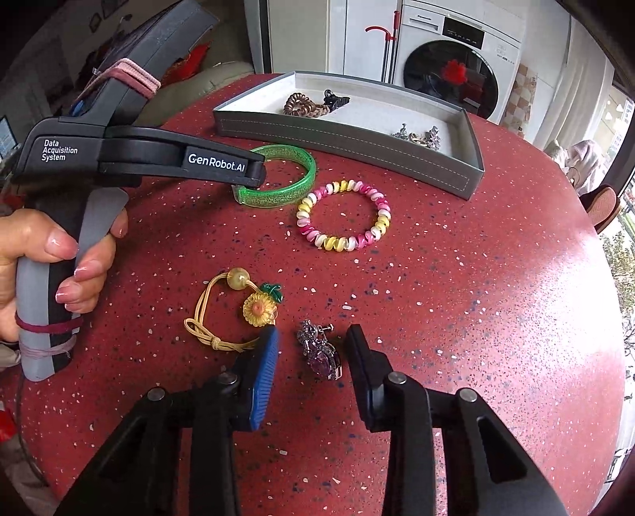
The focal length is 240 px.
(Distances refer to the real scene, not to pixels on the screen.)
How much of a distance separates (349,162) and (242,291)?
15.3cm

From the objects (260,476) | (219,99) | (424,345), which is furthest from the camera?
(219,99)

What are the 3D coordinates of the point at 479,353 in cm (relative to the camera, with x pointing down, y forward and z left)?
(5.1, 11.8, -10.4)

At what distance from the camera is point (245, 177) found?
0.13m

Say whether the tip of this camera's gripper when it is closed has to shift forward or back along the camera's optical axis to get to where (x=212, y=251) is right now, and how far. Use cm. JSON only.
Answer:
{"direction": "forward", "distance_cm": 3.0}

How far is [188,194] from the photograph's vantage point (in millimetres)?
192

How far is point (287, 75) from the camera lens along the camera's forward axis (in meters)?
0.30

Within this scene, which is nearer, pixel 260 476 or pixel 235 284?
pixel 260 476

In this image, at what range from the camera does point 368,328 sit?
13.0 cm

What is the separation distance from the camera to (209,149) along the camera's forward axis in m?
0.10

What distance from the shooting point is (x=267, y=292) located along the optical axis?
0.13m

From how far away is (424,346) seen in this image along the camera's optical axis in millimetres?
123

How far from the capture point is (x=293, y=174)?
200 mm

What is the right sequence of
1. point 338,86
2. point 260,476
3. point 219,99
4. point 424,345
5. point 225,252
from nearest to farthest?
1. point 260,476
2. point 424,345
3. point 225,252
4. point 338,86
5. point 219,99

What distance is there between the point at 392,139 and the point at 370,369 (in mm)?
179

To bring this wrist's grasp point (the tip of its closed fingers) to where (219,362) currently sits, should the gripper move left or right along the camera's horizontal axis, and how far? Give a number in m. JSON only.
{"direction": "left", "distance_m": 0.051}

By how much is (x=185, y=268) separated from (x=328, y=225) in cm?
10.5

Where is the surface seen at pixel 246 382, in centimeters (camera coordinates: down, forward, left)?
(3.9, 7.6, 2.2)

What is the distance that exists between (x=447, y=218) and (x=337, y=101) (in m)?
0.21

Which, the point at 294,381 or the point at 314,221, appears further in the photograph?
the point at 314,221

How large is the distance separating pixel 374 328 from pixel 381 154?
15.1 cm

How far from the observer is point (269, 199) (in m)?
0.17

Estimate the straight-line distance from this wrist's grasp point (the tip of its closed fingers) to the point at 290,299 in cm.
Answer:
2.6

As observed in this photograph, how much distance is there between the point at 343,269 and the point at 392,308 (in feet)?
0.13

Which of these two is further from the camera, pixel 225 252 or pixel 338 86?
pixel 338 86

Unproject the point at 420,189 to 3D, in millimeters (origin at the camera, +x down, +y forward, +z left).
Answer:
(-71, 192, -96)

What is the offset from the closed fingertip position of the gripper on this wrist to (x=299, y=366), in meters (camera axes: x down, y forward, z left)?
(0.013, -0.009, 0.007)
